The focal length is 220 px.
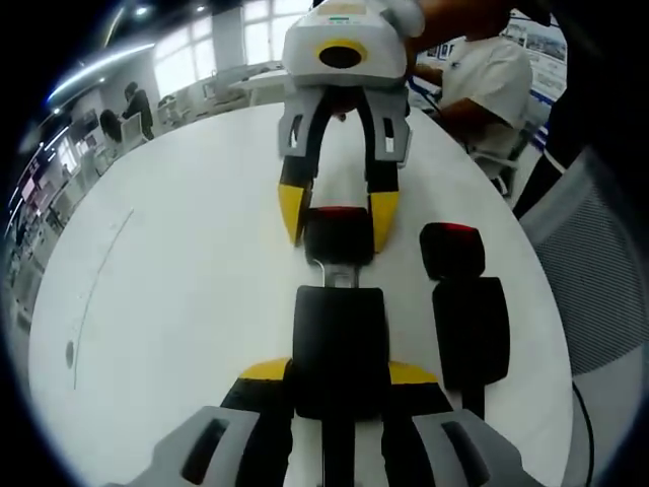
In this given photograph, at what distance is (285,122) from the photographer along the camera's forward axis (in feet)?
0.463

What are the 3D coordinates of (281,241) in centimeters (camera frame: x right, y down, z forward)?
(-4.4, -1.5, 18.0)

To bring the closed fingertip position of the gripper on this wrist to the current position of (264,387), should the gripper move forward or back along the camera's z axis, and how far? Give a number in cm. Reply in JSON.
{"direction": "back", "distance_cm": 3.9}

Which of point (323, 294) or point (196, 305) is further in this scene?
point (196, 305)

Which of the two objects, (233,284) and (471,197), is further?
(471,197)

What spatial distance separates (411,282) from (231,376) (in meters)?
0.147

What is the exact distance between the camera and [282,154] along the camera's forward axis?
0.487 ft

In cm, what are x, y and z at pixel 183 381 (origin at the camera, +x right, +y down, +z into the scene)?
(-10.8, 8.8, 10.7)

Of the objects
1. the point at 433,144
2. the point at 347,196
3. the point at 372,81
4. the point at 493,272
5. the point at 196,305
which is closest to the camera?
the point at 372,81

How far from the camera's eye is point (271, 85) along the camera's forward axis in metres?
1.513

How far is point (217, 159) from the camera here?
27.8 centimetres

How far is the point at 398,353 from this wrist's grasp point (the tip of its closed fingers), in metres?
0.041

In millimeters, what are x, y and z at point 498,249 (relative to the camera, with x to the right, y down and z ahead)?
(176, -11, 180)

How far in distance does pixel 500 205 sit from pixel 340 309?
27.4 centimetres

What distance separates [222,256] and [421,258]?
0.172m

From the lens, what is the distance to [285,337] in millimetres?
134

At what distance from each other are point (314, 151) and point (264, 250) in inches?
3.59

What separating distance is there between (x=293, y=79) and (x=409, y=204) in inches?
6.44

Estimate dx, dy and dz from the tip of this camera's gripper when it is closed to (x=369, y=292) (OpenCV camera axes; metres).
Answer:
(0.017, -0.040, 0.001)

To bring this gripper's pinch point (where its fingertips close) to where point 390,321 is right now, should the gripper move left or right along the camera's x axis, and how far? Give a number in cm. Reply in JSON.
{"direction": "right", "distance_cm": 3.6}

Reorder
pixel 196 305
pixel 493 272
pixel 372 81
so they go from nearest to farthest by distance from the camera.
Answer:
pixel 372 81, pixel 196 305, pixel 493 272

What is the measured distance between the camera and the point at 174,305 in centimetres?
14.1

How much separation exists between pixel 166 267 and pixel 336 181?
203 millimetres

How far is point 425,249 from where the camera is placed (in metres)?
0.162

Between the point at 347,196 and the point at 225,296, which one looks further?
the point at 347,196

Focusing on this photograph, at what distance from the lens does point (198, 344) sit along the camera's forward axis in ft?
0.412

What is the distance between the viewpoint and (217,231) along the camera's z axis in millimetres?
187
